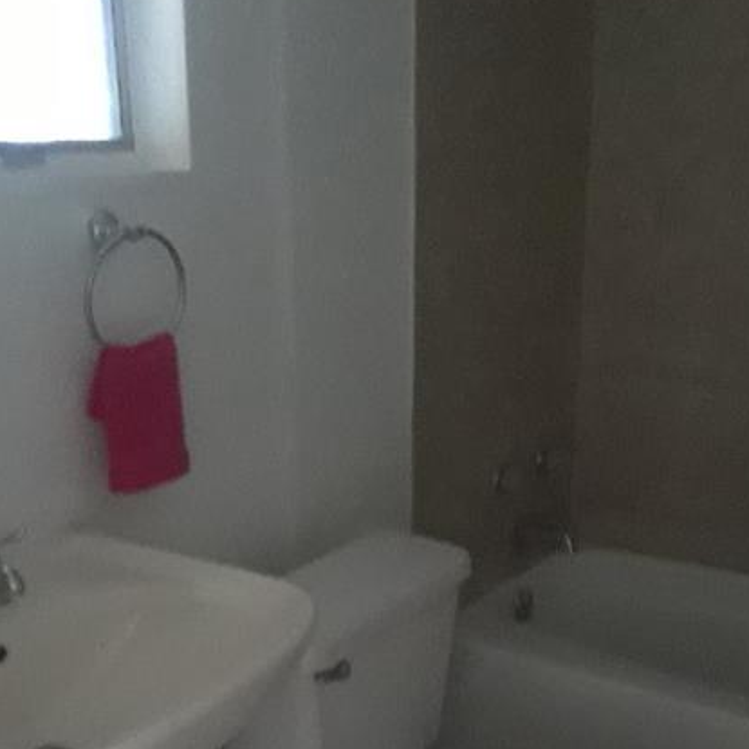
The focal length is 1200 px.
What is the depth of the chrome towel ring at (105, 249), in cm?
159.5
